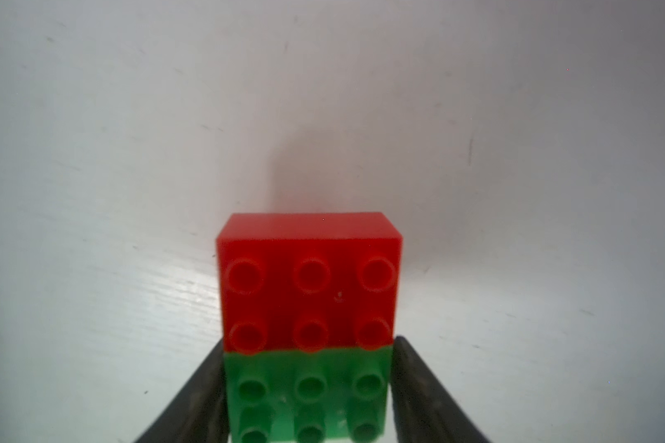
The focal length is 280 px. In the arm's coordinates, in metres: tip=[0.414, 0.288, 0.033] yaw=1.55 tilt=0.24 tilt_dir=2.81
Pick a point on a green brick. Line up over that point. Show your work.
Green brick: pixel (307, 394)
Where the gripper would land: (311, 352)
Gap right in the image ≈ -0.002 m
Gap up in the image ≈ 0.007 m (measured in the arm's xy plane; from this camera angle, the point appears below the landing spot)
Image right, in the arm's axes = (cos(yaw), sin(yaw)) = (cos(1.55), sin(1.55)) = (0.021, 1.000)
Image up, in the arm's axes = (-sin(yaw), cos(yaw)) = (-1.000, 0.021)
Move = gap right × image right + gap up × image up = -0.002 × (0.021, 1.000) + 0.007 × (-1.000, 0.021) = (-0.007, -0.002) m
Goal = tip + move = (0.414, 0.288) + (-0.007, -0.002) = (0.407, 0.286) m
Length of the move = √((-0.007)² + (-0.002)²) = 0.007 m
Lined up to begin with (within 0.02 m)? 0.007 < 0.02, so yes
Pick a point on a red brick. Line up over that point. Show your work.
Red brick: pixel (310, 291)
Where the gripper would land: (311, 352)
Gap right in the image ≈ -0.002 m
Gap up in the image ≈ 0.035 m
Image right, in the arm's axes = (cos(yaw), sin(yaw)) = (cos(1.55), sin(1.55)) = (0.021, 1.000)
Image up, in the arm's axes = (-sin(yaw), cos(yaw)) = (-1.000, 0.021)
Move = gap right × image right + gap up × image up = -0.002 × (0.021, 1.000) + 0.035 × (-1.000, 0.021) = (-0.035, -0.001) m
Goal = tip + move = (0.414, 0.288) + (-0.035, -0.001) = (0.379, 0.287) m
Length of the move = √((-0.035)² + (-0.001)²) = 0.035 m
Lined up to begin with (within 0.02 m)? 0.035 ≥ 0.02, so no
